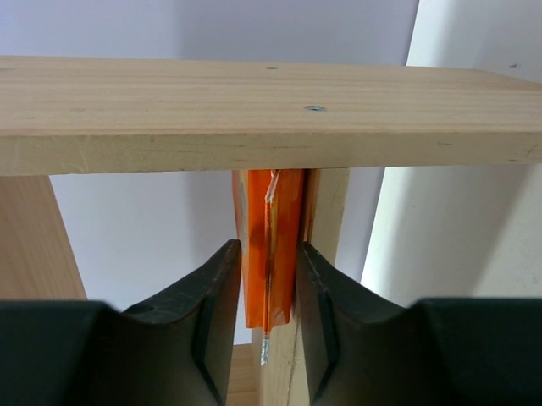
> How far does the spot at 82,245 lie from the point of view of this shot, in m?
about 0.492 meters
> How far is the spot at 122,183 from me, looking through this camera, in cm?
about 45.5 centimeters
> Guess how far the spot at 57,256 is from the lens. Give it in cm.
about 32.0 centimeters
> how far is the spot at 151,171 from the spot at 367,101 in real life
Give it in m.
about 0.115 meters
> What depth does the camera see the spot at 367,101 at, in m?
about 0.172 meters
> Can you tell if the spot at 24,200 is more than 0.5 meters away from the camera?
no
